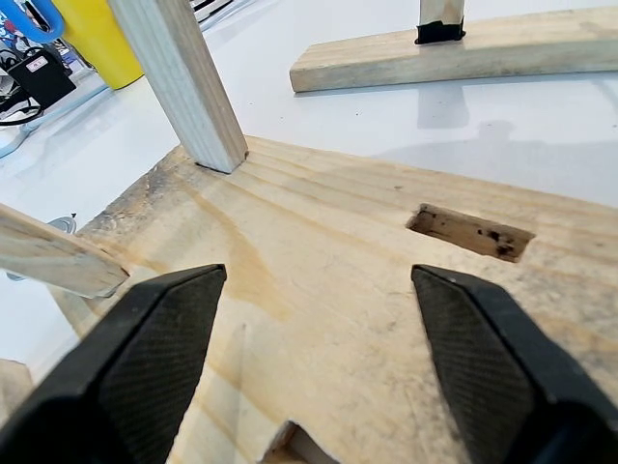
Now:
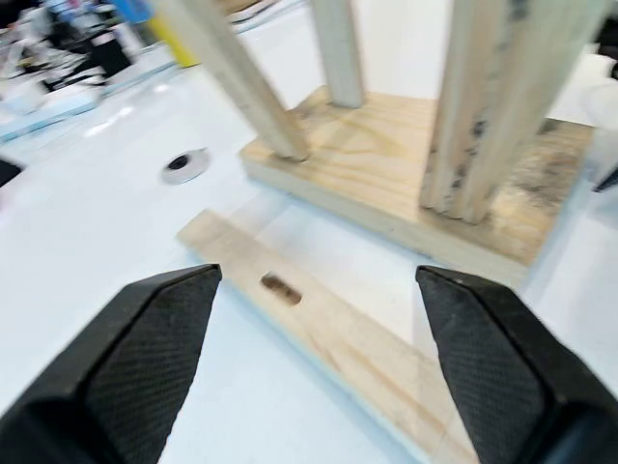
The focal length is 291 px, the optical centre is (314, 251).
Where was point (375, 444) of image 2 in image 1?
out of view
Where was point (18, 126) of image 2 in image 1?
out of view
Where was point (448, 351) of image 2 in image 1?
on the gripper
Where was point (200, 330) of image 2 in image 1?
on the gripper
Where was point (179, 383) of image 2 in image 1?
on the gripper
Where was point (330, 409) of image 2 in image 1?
out of view
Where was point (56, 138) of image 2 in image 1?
out of view
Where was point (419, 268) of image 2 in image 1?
on the gripper
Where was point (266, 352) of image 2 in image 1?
out of view
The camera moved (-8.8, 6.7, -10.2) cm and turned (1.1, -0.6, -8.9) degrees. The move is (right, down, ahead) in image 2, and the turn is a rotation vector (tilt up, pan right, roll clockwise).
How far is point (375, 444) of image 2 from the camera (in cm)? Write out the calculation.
Match in image 1: out of view, so can't triangulate
Estimated depth ~ 12.2 cm
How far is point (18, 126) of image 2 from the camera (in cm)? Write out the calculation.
Match in image 1: out of view, so can't triangulate
Estimated depth ~ 53.8 cm
